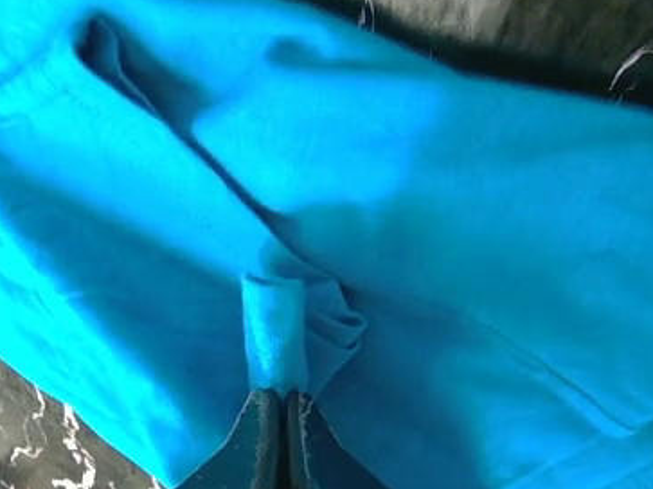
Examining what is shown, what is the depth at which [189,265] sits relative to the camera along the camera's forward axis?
0.192 metres

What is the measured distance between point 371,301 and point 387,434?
0.042 m

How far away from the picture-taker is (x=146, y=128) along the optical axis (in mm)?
171

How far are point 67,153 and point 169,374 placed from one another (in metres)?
0.068

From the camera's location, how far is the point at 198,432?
19.6 cm

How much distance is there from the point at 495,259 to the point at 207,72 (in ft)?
0.248

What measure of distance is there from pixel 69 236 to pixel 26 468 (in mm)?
216

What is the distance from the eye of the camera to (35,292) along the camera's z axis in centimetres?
23.6

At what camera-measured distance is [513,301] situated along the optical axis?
0.503 ft

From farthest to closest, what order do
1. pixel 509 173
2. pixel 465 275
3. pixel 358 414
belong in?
pixel 358 414 > pixel 465 275 > pixel 509 173

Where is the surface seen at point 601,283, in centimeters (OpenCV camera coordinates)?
(5.4, 0.8, 14.0)

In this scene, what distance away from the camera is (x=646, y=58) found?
12.9 centimetres

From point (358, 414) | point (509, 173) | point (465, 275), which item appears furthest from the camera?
point (358, 414)

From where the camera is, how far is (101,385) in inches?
10.01

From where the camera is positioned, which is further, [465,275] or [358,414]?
[358,414]

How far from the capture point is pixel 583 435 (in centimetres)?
16.7

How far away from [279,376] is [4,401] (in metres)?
0.227

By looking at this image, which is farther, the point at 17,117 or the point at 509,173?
the point at 17,117

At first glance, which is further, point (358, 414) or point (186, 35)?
point (358, 414)

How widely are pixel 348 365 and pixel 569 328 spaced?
0.058m

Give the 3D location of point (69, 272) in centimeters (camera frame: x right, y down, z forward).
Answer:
(-7.5, 0.8, 20.3)

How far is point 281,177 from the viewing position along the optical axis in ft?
0.524

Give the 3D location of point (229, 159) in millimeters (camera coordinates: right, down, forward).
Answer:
(-22, -19, 164)
